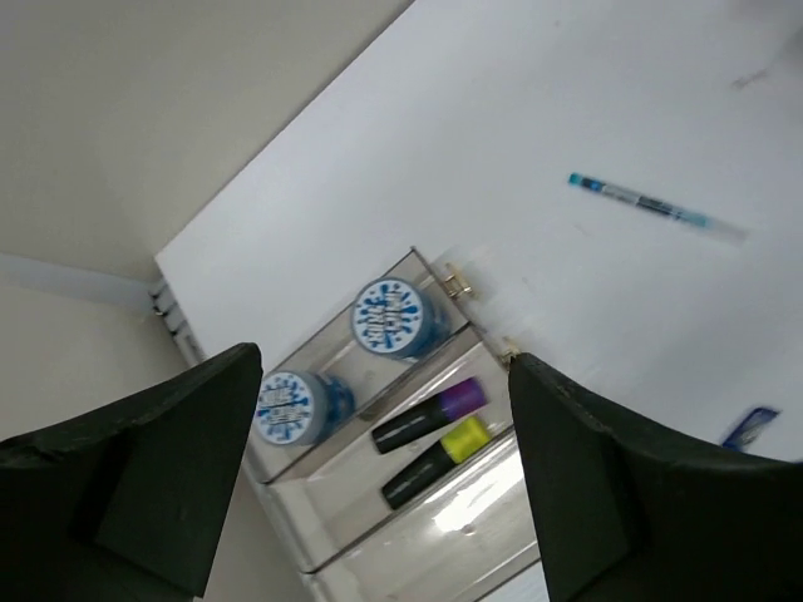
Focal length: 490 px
- What's the real length of the purple cap at pixel column 464, row 398, longest dimension?
1) 4 centimetres
2) 1 centimetre
3) 2 centimetres
- 1) 4 centimetres
- I'm wondering whether the purple cap at pixel column 464, row 398 is less wide than 4.8 centimetres.
1) No
2) Yes
- 2) Yes
- What's the distance from my viewpoint to the purple cap at pixel column 464, row 398?
1) 125 centimetres
2) 59 centimetres
3) 86 centimetres
4) 41 centimetres
- 4) 41 centimetres
